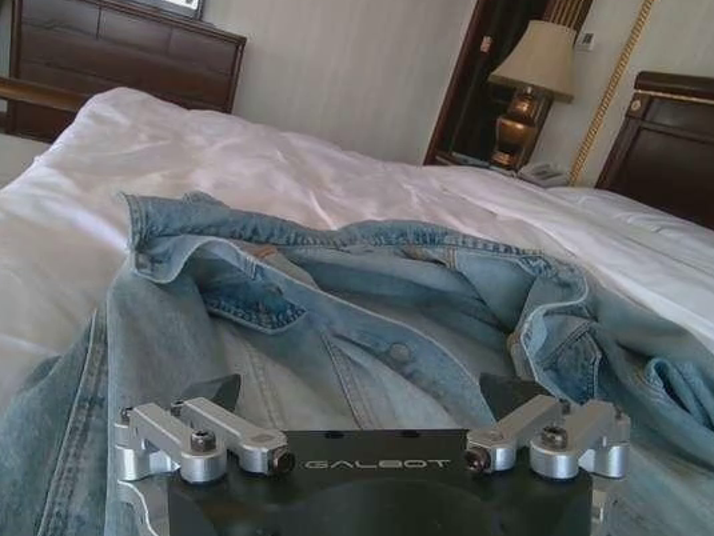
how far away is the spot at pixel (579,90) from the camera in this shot Approximately 2.718m.
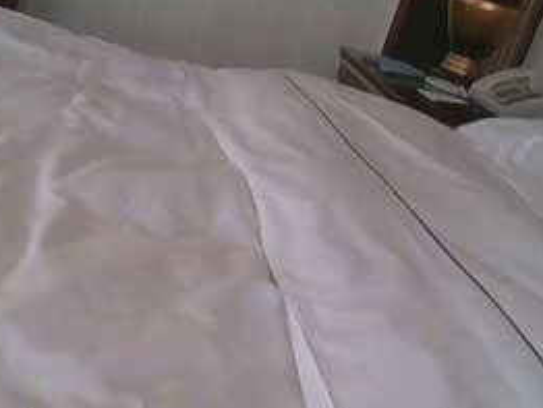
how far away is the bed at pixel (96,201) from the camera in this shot Approximately 0.810m.
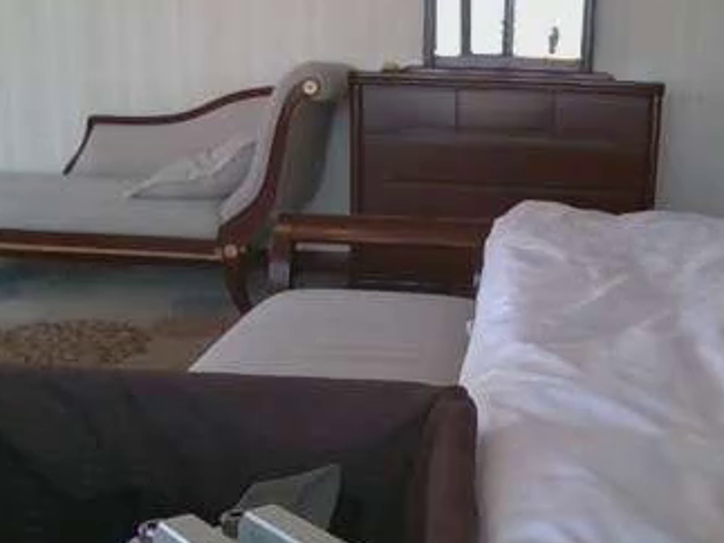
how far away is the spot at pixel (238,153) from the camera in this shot Approximately 3.259m.
